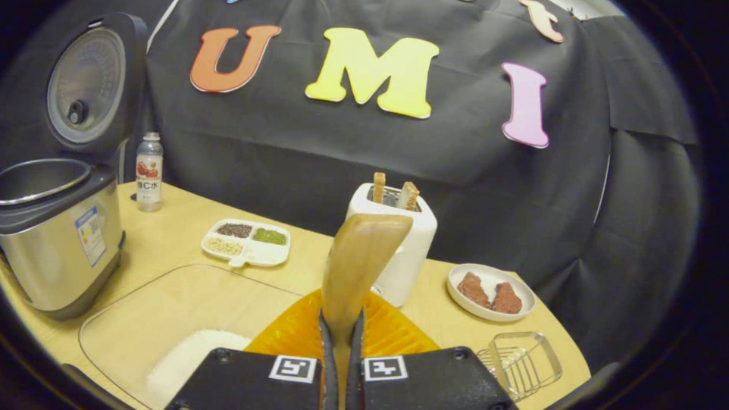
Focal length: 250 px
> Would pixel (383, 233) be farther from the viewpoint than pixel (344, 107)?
No
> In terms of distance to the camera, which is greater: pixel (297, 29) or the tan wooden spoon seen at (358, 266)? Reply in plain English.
Pixel (297, 29) is farther.
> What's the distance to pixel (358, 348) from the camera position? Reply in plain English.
Approximately 0.078 meters.
